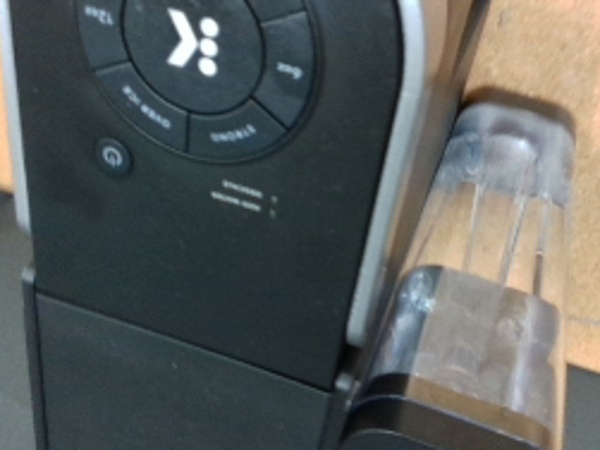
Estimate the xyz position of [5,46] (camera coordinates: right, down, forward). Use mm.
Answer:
(-83, -50, 211)

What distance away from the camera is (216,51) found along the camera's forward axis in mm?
188

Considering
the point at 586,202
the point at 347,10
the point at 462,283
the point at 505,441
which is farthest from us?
the point at 586,202

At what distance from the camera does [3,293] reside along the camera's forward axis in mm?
573

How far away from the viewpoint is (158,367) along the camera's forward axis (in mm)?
261

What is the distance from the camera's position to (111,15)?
0.631 feet

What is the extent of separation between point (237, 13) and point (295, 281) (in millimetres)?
81

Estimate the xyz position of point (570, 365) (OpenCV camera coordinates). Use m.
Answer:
(0.217, 0.112, 0.581)

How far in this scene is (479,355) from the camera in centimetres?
28.5

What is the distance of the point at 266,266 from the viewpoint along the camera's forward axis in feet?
0.727

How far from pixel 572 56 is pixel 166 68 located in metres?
0.341

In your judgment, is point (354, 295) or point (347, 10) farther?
point (354, 295)

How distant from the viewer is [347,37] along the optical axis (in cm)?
17.4

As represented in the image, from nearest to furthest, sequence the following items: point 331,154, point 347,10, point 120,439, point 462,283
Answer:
point 347,10
point 331,154
point 120,439
point 462,283

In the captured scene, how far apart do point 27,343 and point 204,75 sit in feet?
0.462

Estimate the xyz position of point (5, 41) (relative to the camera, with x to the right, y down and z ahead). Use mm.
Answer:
(-82, -51, 210)

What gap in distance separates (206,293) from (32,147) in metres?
0.069

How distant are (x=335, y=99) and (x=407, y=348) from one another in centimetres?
13.1

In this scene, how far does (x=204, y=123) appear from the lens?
0.657 feet

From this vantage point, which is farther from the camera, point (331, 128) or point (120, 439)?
point (120, 439)

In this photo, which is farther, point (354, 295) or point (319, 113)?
point (354, 295)

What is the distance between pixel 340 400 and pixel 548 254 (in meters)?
0.168

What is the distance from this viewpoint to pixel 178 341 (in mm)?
252
